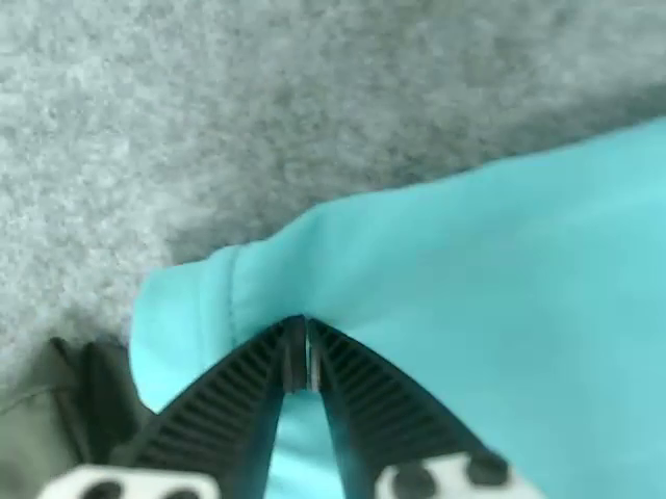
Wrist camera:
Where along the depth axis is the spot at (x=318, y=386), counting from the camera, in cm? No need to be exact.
Roughly 12 centimetres.

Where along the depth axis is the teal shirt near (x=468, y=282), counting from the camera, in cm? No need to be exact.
Roughly 13 centimetres.

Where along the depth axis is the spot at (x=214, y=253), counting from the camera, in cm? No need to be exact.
Roughly 13 centimetres.

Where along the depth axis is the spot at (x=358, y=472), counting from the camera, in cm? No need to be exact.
Roughly 8 centimetres.

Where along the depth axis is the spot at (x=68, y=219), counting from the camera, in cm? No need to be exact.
Roughly 13 centimetres.

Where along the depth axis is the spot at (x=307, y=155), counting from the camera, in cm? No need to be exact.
Roughly 13 centimetres.

